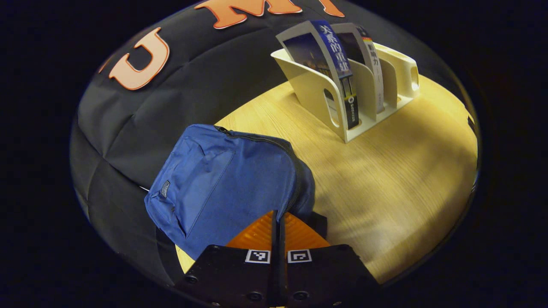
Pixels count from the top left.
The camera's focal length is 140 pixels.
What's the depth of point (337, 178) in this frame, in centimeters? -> About 20 cm.
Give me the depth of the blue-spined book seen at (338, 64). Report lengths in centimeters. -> About 13 cm.
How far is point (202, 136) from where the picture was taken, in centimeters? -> About 31 cm.
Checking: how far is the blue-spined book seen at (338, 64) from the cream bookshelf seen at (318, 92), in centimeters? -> About 7 cm.
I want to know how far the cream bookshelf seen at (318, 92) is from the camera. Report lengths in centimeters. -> About 19 cm.
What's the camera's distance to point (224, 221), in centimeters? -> About 17 cm.
